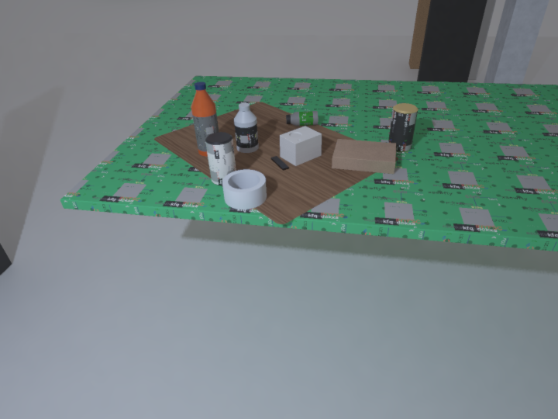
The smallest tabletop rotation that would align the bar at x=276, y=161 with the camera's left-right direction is 63 deg.
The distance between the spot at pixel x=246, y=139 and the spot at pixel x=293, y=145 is 154 millimetres.
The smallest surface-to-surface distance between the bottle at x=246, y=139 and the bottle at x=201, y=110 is 46 millimetres.
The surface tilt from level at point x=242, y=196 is 90 deg.
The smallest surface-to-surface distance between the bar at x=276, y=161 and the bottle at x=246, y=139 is 70 millimetres.
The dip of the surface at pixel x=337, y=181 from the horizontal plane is 0 deg.
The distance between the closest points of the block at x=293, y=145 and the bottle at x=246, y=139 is 83 millimetres.
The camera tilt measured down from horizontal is 36 deg.
